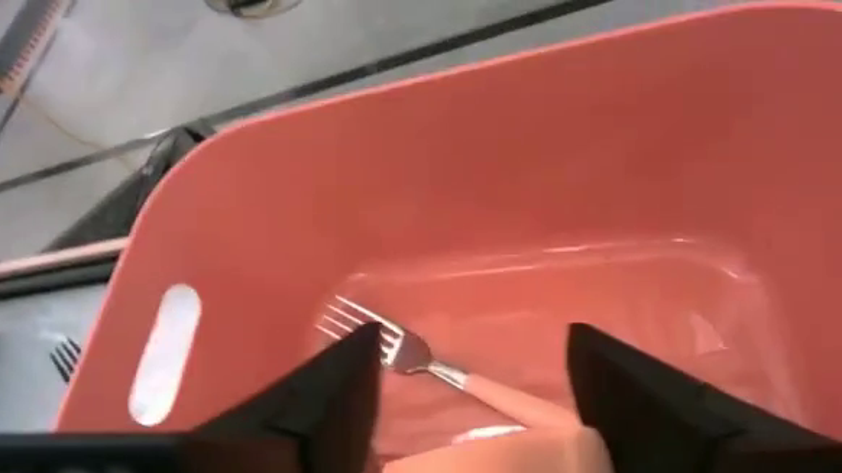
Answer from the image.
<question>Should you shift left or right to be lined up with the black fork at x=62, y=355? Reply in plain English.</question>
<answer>To line up with the black fork at x=62, y=355, the gripper must shift left.</answer>
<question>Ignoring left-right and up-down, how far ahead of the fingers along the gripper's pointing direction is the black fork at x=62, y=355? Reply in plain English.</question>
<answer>Along where the gripper points, the separation between its tips and the black fork at x=62, y=355 is 20.8 cm.</answer>
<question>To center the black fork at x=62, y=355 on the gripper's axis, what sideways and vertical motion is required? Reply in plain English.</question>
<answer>The in-plane displacement from the gripper axis to the black fork at x=62, y=355 amounts to 29.2 cm to the left and 13.4 cm down.</answer>
